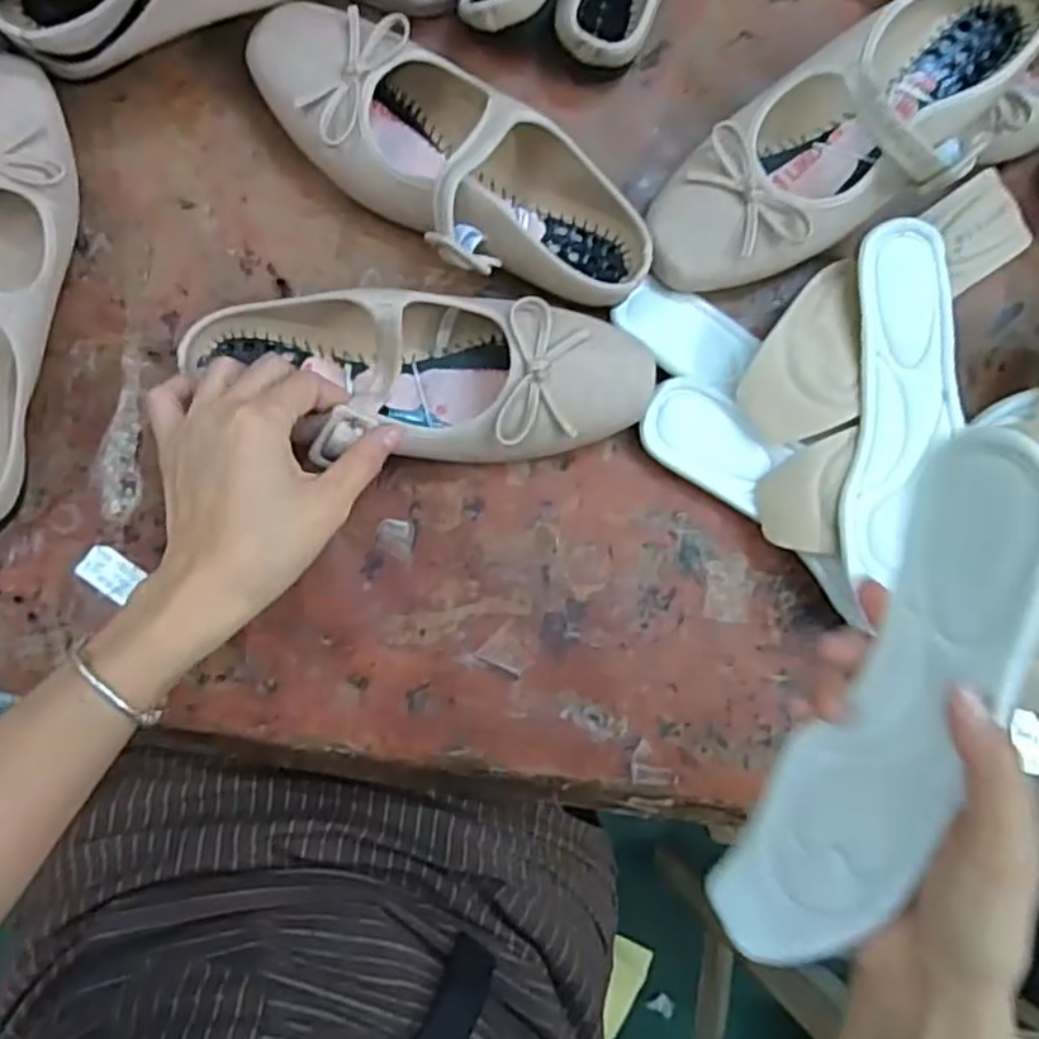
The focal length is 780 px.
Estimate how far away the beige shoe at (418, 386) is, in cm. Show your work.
Opposite edges: (179, 371), (653, 362)
Physical size parallel to the image plane ≈ 24.8 cm
Size in pixels = √((653 − 179)² + (371 − 362)²) = 474 px
Depth = focal length × physical size ÷ size in pixels = 780 × 24.8 ÷ 474 = 40.8 cm
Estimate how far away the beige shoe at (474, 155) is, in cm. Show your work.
Opposite edges: (255, 25), (637, 287)
Physical size parallel to the image plane ≈ 25.1 cm
Size in pixels = √((637 − 255)² + (287 − 25)²) = 463 px
Depth = focal length × physical size ÷ size in pixels = 780 × 25.1 ÷ 463 = 42.3 cm
